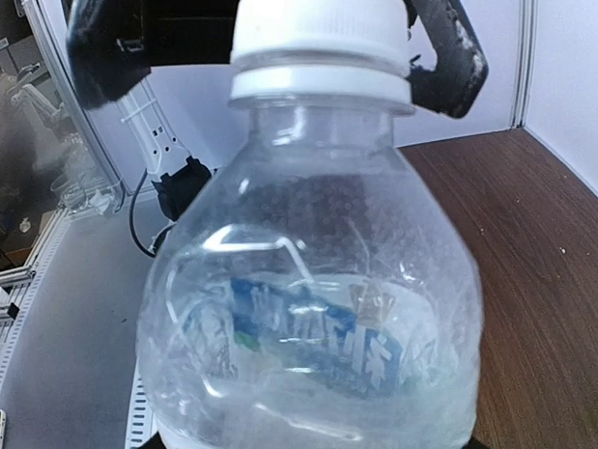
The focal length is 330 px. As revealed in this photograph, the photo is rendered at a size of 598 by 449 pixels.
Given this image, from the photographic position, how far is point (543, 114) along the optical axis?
23.08 inches

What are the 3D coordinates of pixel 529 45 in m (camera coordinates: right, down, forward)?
(0.528, -0.410, 0.543)

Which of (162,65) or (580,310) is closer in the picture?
(162,65)

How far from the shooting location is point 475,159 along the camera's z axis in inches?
23.14

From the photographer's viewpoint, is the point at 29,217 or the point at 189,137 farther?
the point at 29,217

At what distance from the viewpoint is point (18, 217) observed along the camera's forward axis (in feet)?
7.89

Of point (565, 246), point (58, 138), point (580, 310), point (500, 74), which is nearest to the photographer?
point (580, 310)

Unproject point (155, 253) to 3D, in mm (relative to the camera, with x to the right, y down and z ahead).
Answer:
(-263, 53, 560)

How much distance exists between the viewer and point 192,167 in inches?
18.41

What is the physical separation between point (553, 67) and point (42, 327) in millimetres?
1170

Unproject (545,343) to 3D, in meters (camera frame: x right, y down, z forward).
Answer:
(0.302, 0.147, 0.306)

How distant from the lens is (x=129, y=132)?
63.4 cm

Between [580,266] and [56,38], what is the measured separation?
40.03 inches

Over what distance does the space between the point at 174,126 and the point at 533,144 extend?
2.619 ft

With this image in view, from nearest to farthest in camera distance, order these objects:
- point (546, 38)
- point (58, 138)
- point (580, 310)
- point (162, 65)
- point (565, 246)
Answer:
point (162, 65) → point (580, 310) → point (565, 246) → point (546, 38) → point (58, 138)

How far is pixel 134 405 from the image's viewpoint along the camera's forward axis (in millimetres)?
352

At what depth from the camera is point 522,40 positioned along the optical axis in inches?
21.54

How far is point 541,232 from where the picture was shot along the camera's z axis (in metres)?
0.42

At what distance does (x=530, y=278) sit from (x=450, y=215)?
0.17 metres

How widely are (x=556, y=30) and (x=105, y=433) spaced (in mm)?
1052

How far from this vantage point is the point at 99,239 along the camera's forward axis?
2.049 ft

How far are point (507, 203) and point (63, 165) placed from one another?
4.565 feet

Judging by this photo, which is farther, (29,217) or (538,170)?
(29,217)
